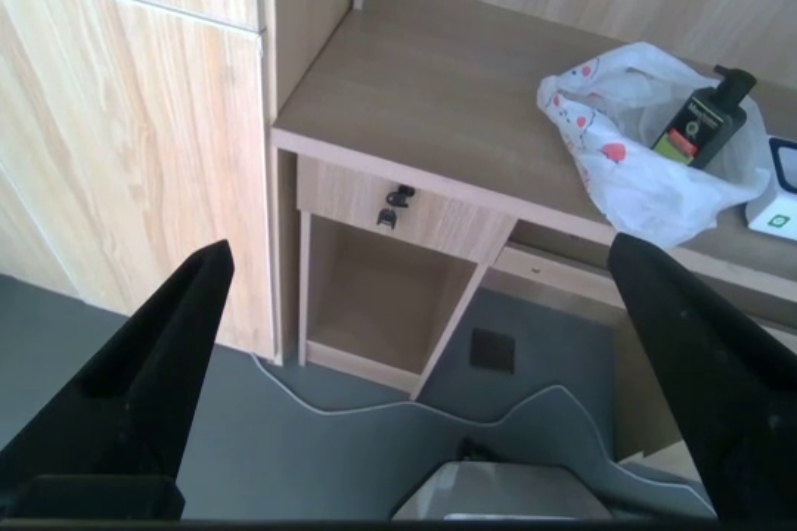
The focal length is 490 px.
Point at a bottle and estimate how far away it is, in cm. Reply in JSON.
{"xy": [709, 118], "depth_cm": 58.2}
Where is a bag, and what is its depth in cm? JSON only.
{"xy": [611, 102], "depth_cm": 69.4}
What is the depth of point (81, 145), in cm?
67.2
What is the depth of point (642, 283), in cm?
11.3
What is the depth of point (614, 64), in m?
0.675
